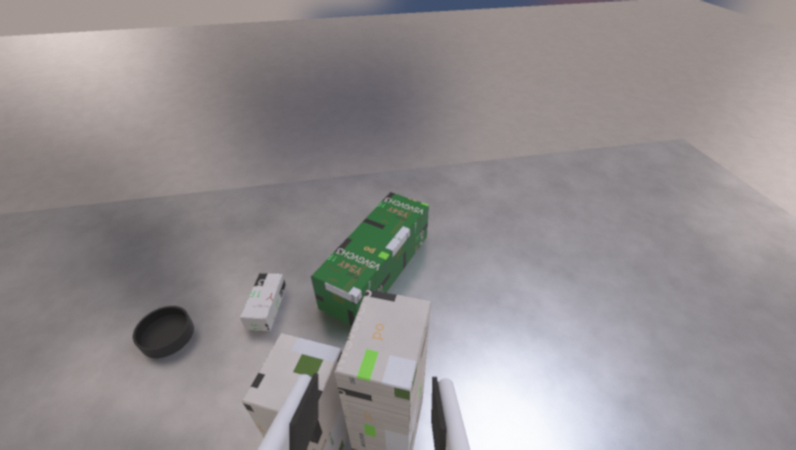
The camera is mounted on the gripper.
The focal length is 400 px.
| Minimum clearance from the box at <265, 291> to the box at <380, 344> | 13.7 cm |
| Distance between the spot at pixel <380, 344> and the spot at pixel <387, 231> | 23.2 cm |
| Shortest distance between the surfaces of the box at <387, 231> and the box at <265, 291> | 4.6 cm |
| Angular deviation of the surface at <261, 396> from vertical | 90° |
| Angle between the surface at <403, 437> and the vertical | 0° |
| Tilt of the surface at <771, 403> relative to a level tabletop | 0° |
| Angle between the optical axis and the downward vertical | 48° |
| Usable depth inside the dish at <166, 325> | 1.3 cm |
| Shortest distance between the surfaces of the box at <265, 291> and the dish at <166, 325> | 5.6 cm |
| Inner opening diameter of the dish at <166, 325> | 5.0 cm |
